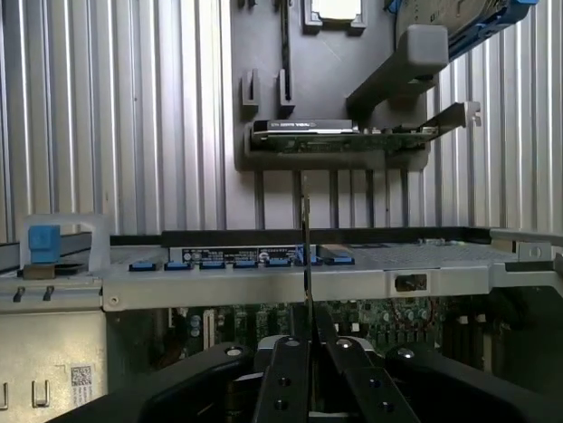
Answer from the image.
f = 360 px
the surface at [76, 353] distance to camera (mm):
190
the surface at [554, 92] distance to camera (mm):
427
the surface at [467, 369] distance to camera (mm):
91
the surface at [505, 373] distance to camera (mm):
354
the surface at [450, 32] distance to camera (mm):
286
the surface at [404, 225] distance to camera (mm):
394
